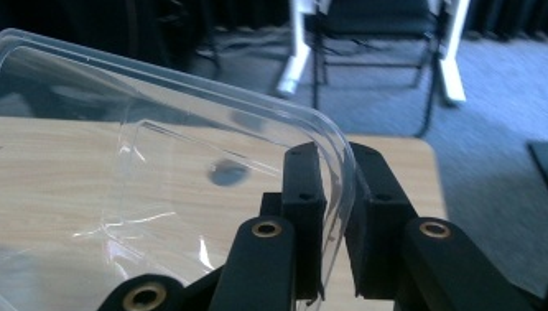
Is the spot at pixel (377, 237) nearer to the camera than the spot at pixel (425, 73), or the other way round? The spot at pixel (377, 237)
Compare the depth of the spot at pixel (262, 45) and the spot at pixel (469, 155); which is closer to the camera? The spot at pixel (469, 155)
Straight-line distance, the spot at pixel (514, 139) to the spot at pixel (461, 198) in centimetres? 41 centimetres
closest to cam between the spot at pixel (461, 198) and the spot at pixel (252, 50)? The spot at pixel (461, 198)
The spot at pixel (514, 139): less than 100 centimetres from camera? No
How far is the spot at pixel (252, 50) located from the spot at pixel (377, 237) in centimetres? 211 centimetres
